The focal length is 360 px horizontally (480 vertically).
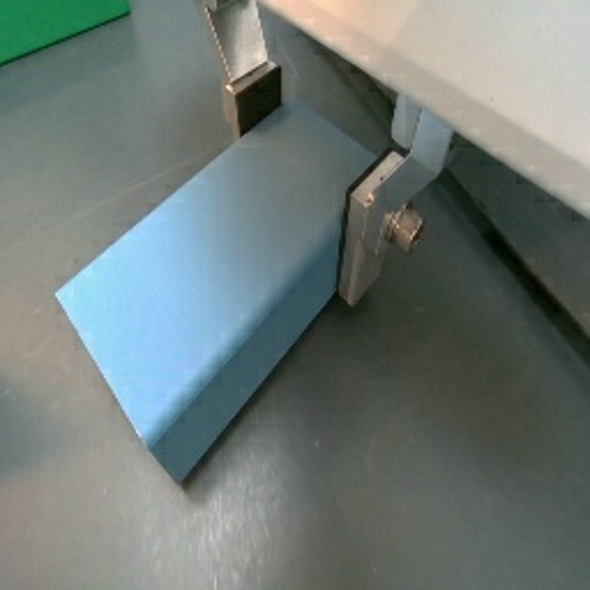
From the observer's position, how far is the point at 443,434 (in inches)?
4.85

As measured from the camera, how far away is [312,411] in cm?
12.6

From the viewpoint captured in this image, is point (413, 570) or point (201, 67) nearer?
point (413, 570)

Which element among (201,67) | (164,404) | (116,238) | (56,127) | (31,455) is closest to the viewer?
(164,404)

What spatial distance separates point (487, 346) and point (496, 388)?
0.013 m

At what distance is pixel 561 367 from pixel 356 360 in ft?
0.255

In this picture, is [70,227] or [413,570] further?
[70,227]

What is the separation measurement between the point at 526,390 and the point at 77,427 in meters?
0.160

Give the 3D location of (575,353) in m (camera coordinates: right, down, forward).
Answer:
(0.110, 0.017, 0.136)

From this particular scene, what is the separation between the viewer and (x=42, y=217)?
0.523 feet

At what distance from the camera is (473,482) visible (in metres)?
0.117

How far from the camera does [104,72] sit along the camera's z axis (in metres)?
0.204

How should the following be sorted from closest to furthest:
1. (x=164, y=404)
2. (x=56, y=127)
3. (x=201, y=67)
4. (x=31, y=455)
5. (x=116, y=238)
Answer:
(x=164, y=404) → (x=31, y=455) → (x=116, y=238) → (x=56, y=127) → (x=201, y=67)

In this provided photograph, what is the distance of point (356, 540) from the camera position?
0.360 ft

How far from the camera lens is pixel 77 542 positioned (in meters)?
0.108

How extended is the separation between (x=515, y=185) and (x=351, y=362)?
89 mm

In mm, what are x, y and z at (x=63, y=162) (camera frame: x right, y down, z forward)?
(-110, -49, 174)

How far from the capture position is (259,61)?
14.2 centimetres

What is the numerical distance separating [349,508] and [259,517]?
0.028 metres

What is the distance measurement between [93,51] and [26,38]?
35 mm

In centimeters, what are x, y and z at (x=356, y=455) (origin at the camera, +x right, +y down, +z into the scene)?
(2.3, 4.0, 12.0)

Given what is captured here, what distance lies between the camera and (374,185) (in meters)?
0.111
